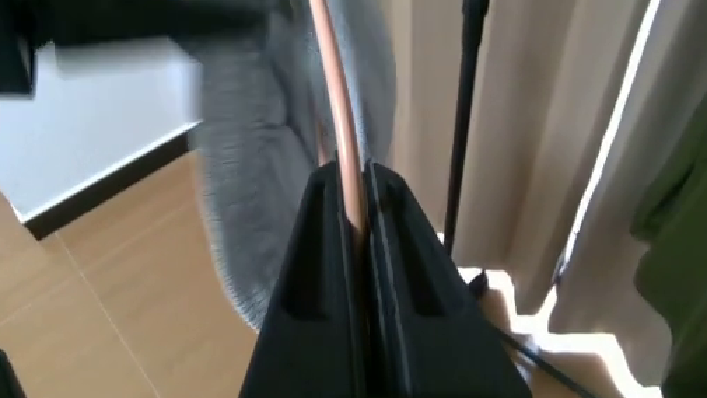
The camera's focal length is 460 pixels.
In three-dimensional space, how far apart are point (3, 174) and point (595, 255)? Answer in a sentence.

They're about 1876 mm apart.

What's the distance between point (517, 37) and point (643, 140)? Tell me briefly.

230 mm or so.

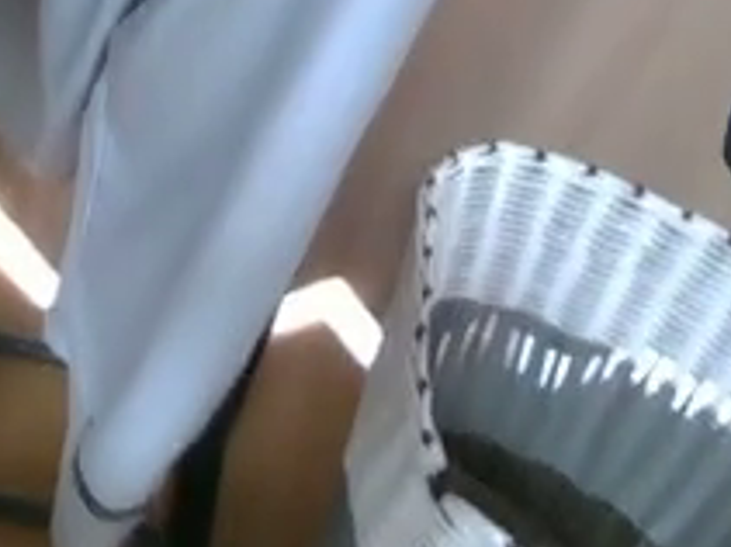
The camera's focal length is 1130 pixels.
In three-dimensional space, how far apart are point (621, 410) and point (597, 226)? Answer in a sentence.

They're about 190 mm apart.

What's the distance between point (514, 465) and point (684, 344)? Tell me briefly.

228 mm or so.

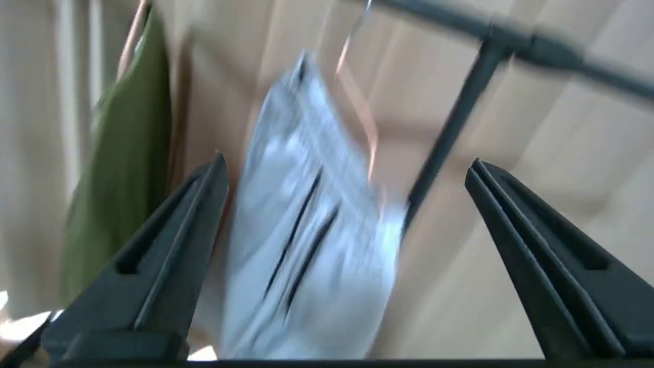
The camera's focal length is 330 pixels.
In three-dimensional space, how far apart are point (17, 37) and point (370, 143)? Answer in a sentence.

They're about 578 mm apart.

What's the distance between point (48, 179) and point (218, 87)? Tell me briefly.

411 mm or so.

